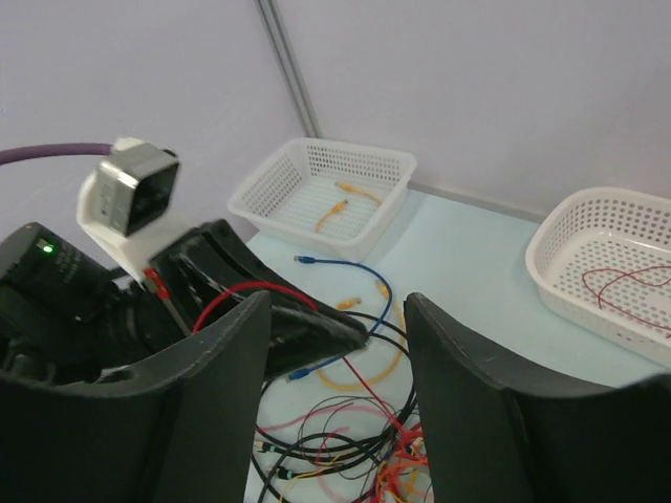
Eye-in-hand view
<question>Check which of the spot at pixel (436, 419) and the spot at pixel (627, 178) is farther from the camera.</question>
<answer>spot at pixel (627, 178)</answer>
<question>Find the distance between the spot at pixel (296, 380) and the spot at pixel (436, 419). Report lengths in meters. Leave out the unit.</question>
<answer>0.595</answer>
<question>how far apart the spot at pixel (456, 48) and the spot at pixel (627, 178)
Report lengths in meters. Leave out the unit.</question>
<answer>0.334</answer>
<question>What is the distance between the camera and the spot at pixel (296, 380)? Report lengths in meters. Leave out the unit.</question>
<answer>0.668</answer>
